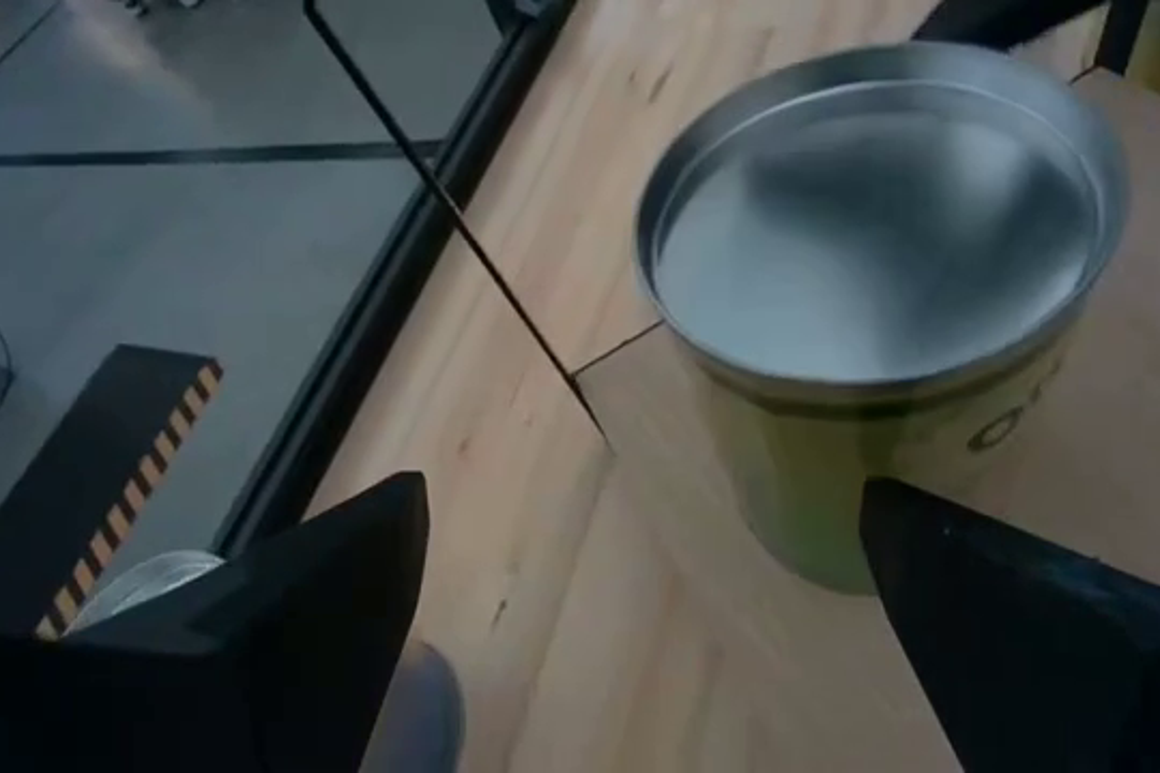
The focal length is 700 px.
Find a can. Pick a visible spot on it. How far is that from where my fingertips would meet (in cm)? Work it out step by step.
Where the fingertips would meet: pixel (662, 515), depth ~ 11.0 cm
Can: pixel (881, 215), depth ~ 10.8 cm
Ahead = object depth - fingertip depth = 10.8 - 11.0 = -0.2 cm
Right of the fingertips ~ 3.4 cm
Down from the fingertips ~ -4.7 cm
Total distance = sqrt(ahead**2 + right**2 + down**2) = sqrt((-0.2)**2 + 3.4**2 + (-4.7)**2) = 5.8 cm
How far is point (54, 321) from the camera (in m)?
2.219
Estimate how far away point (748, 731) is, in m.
0.200
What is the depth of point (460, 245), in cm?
35.3
